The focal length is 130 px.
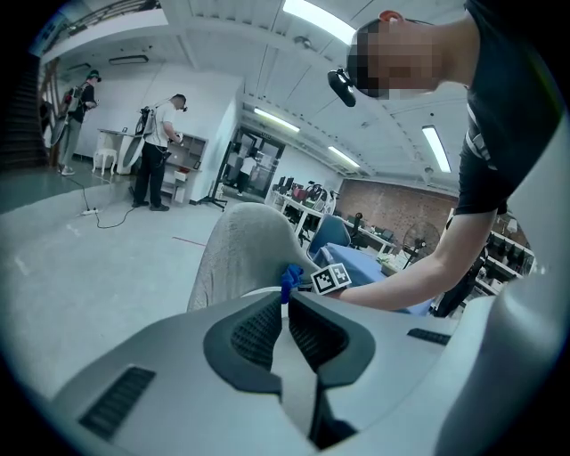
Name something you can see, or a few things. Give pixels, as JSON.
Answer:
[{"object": "cloth", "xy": [291, 277]}]

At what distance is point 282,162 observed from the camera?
4560mm

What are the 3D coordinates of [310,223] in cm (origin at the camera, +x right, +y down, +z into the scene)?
(53.8, -1.9, 274.9)

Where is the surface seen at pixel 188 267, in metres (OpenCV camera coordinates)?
(-0.872, 0.390, 1.042)

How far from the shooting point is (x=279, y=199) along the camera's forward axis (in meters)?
4.223

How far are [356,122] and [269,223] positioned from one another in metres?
3.451

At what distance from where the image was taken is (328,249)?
0.817 meters

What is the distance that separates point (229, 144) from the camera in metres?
2.503

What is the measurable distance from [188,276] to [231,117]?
3456 millimetres

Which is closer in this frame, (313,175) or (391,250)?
(391,250)

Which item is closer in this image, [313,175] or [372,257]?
[372,257]

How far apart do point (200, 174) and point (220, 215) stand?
93.6cm

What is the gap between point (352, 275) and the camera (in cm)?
62.3

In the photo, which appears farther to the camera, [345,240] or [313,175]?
[313,175]

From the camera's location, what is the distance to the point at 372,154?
3.344 metres

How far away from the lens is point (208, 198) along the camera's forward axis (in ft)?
10.092

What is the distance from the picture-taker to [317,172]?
4880 millimetres

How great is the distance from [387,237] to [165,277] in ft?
14.838
